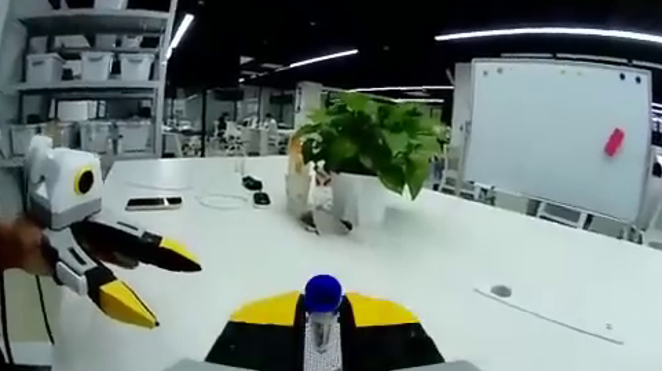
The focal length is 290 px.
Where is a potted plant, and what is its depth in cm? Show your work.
Position in the image: (368, 140)
Edges: (345, 94), (404, 190)
Apparent span = sqrt((404 - 345)^2 + (190 - 94)^2) = 113 px
Real span: about 26.7 cm
Depth = focal length * real span / apparent span = 290 * 26.7 / 113 = 68.5 cm
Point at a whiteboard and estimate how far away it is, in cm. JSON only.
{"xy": [545, 116], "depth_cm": 94.5}
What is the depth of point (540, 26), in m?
2.70
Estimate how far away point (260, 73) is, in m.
5.59
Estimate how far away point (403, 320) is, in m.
0.08
